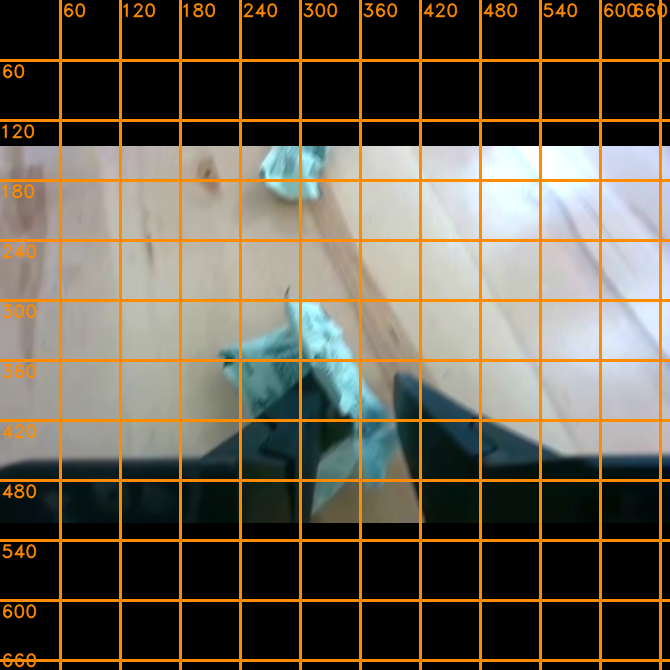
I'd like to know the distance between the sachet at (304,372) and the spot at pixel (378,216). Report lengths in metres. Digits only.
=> 0.078
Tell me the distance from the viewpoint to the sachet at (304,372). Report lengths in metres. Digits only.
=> 0.101
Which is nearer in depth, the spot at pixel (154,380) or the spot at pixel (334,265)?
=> spot at pixel (154,380)
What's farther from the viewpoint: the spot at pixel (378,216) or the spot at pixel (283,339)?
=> spot at pixel (378,216)
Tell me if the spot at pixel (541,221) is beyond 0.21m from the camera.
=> No
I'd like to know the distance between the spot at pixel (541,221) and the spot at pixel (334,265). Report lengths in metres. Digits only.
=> 0.097
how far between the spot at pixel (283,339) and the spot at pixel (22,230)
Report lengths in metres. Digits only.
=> 0.108
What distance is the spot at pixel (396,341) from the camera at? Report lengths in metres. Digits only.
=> 0.123
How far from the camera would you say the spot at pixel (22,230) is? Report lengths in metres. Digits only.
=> 0.124
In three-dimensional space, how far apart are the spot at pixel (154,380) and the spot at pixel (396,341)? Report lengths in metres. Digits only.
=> 0.082
